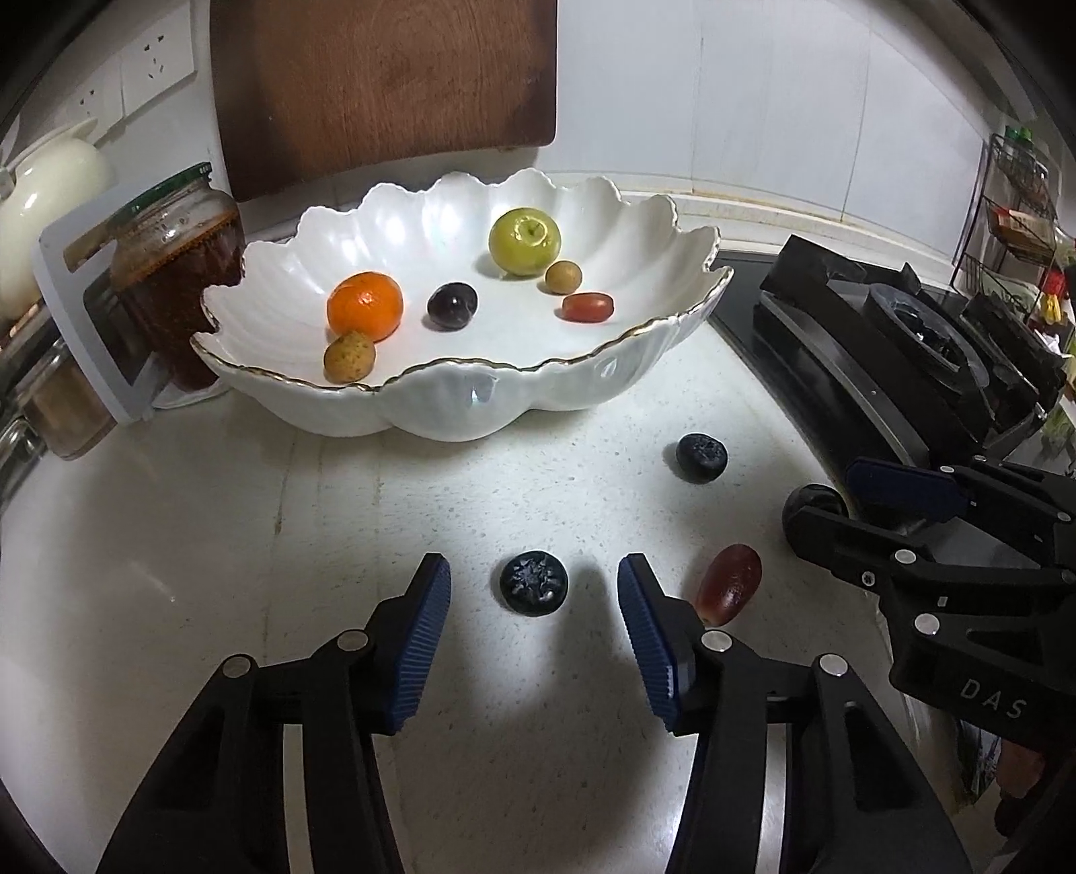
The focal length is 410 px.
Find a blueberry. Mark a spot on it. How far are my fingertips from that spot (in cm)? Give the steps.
Where the fingertips would meet: at (532, 564), depth ~ 13.1 cm
Blueberry: at (534, 581), depth ~ 12.7 cm
Forward = object depth - fingertip depth = 12.7 - 13.1 = -0.4 cm
Right of the fingertips ~ 0.0 cm
Down from the fingertips ~ 0.5 cm
Distance = sqrt(forward**2 + right**2 + down**2) = sqrt((-0.4)**2 + 0.0**2 + 0.5**2) = 0.6 cm
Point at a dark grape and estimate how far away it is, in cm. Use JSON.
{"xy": [452, 304], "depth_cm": 21.0}
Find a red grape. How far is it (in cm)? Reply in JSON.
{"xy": [729, 583], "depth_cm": 12.2}
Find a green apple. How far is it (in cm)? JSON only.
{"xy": [525, 241], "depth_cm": 23.6}
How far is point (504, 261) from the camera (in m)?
0.248
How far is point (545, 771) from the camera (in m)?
0.098
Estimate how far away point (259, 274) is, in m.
0.197
